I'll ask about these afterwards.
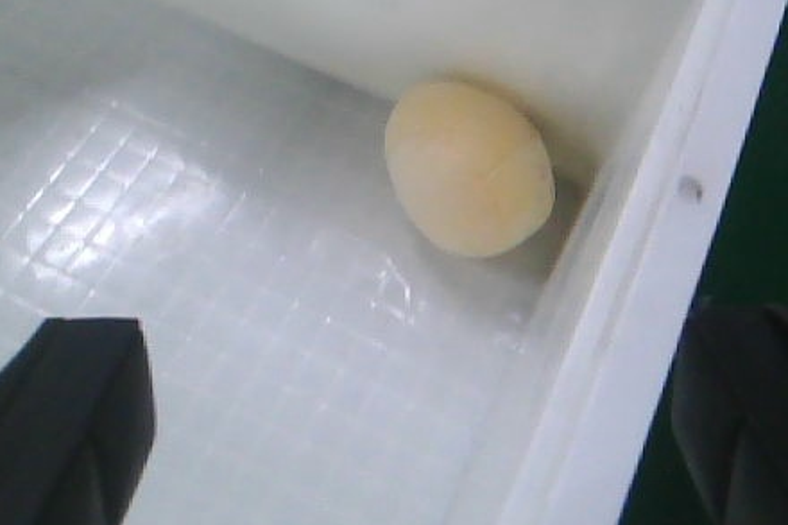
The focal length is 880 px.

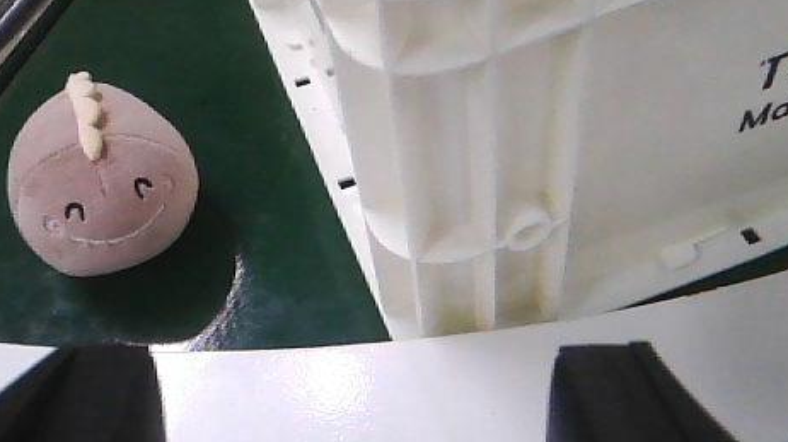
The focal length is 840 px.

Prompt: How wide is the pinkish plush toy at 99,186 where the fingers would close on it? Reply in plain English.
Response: Close to 8.5 cm.

